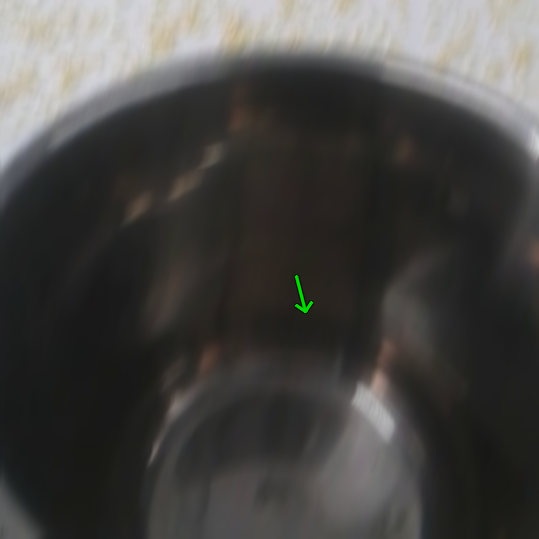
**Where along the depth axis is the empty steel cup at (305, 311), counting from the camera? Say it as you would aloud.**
Thirteen centimetres.

